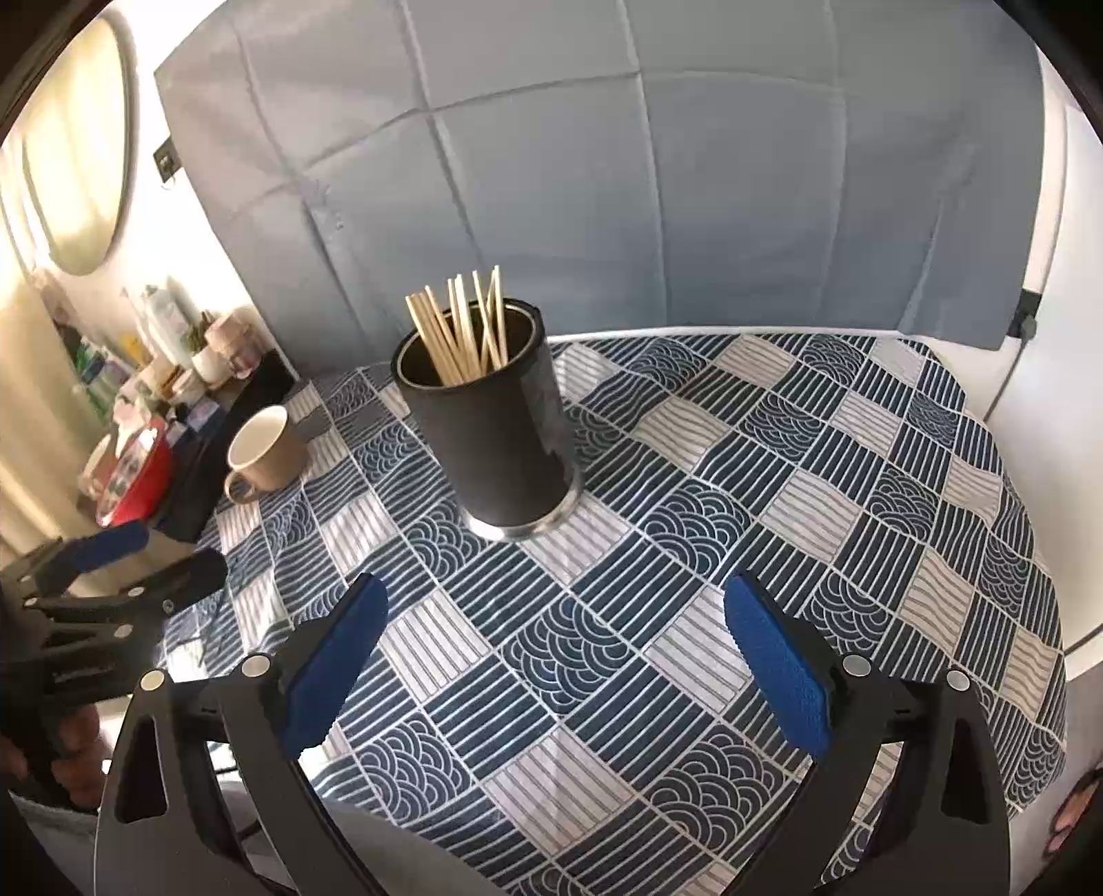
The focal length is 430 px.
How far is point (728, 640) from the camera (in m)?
0.260
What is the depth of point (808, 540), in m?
0.293
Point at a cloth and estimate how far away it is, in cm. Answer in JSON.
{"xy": [557, 710], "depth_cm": 25.2}
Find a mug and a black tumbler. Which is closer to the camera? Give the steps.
Mug: pixel (266, 452), depth ≈ 39.5 cm
Black tumbler: pixel (500, 440), depth ≈ 27.1 cm
Compare the depths: 27.1 < 39.5
Answer: black tumbler
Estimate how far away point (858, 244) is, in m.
0.339
